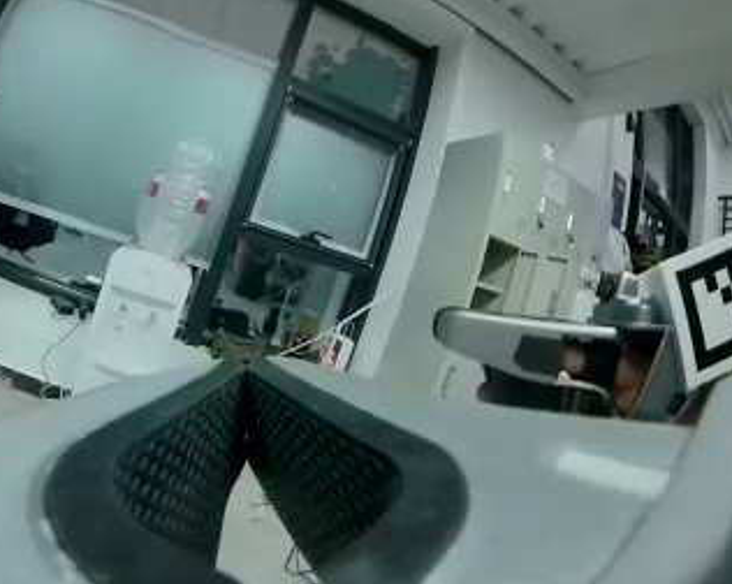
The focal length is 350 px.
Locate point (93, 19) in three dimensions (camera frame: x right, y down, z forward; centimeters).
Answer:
(-136.1, -139.7, 107.3)

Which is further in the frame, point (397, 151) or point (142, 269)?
point (397, 151)

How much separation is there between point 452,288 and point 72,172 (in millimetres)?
1970

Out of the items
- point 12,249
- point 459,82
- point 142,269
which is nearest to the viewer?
point 142,269

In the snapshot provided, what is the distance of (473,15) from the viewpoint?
1842mm

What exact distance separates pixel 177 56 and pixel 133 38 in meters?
0.28

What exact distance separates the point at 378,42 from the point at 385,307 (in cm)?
169.2

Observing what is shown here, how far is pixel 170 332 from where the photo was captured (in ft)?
3.77

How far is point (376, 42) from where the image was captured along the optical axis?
198.3 cm

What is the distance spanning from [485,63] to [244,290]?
2.09 meters

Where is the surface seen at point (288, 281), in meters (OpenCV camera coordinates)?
(-0.458, -0.053, 2.112)

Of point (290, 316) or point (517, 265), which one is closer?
point (517, 265)

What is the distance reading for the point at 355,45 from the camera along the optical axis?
191.2cm

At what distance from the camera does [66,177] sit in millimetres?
1258

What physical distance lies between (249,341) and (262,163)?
94.2 cm

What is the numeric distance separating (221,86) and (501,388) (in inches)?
75.81

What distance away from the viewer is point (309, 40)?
5.728 feet

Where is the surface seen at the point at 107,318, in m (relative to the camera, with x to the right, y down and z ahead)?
(-0.880, 0.145, 1.034)

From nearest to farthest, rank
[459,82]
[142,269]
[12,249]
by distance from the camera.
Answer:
[142,269] → [12,249] → [459,82]

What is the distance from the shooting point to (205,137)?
1.57 m

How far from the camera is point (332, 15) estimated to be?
177.6 centimetres

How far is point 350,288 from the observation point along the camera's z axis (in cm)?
233.7

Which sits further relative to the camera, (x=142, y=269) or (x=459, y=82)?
(x=459, y=82)
